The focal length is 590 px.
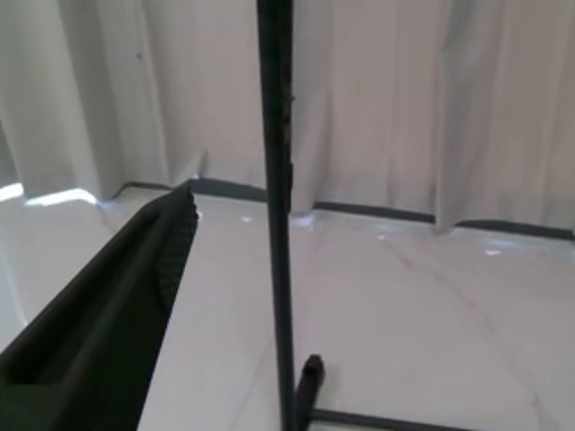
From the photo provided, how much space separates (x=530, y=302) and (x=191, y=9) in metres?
1.06

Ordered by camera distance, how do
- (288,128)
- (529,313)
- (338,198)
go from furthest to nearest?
(338,198)
(529,313)
(288,128)

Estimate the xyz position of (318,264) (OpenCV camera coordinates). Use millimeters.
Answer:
(81, 119, 1402)

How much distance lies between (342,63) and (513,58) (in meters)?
0.40

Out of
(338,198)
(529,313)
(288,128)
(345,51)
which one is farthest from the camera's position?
(338,198)

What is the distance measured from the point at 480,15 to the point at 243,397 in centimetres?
94.7

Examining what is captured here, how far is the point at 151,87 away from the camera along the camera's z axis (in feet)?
5.16

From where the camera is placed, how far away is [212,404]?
1.04 metres

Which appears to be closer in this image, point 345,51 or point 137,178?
point 345,51

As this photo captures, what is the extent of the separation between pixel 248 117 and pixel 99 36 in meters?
0.41

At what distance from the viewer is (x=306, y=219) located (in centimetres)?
157.0

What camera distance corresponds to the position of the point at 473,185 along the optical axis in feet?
4.83

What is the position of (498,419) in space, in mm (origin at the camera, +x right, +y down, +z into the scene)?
(372, 360, 978)

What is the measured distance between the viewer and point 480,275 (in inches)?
52.88

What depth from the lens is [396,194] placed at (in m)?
1.56

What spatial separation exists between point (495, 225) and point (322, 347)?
25.17 inches

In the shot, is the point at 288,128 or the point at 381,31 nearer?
the point at 288,128

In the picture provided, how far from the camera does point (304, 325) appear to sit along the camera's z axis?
4.003ft

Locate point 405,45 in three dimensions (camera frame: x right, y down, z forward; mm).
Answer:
(279, -397, 1345)

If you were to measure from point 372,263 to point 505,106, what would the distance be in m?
0.50

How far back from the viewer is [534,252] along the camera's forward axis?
1.41m

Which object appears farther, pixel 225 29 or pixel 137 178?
pixel 137 178

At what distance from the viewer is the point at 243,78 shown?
4.930 ft
